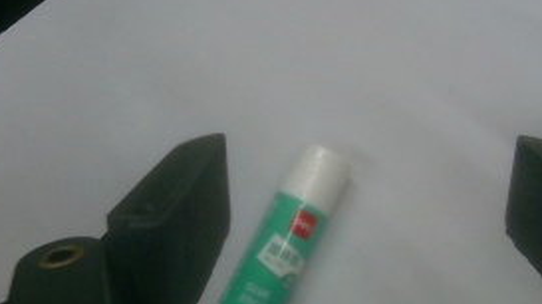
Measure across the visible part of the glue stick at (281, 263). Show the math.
Physical span ≈ 2.4 cm
Endpoints: (249, 246), (300, 273)
Apparent span = √((300 − 249)² + (273 − 246)²) = 58 px
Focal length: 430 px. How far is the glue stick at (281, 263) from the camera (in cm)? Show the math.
Distance from the camera = focal length × physical span / apparent span = 430 × 2.4 / 58 = 17.8 cm
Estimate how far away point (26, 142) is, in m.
0.262
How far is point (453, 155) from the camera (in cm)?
19.9
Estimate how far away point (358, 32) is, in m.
0.244
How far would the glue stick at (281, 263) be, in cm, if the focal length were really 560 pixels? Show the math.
Distance from the camera = focal length × physical span / apparent span = 560 × 2.4 / 58 = 23.2 cm
